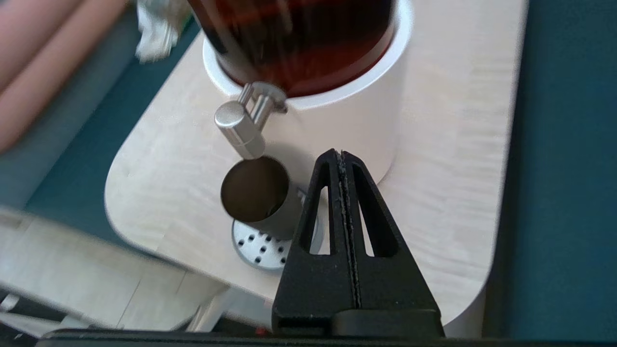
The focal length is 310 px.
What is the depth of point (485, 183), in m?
0.42
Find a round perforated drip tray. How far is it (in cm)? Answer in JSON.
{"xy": [262, 249], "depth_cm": 40.3}
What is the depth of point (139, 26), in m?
1.23
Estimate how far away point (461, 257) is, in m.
0.38
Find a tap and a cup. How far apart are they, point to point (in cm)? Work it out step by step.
Tap: pixel (241, 123), depth ≈ 22.1 cm
Cup: pixel (262, 203), depth ≈ 31.0 cm
Offset across the image ≈ 6.5 cm
Depth offset = 31.0 - 22.1 = 8.9 cm
Total distance = √(offset across the image² + depth offset²) = √(6.5² + 8.9²) = 11.0 cm
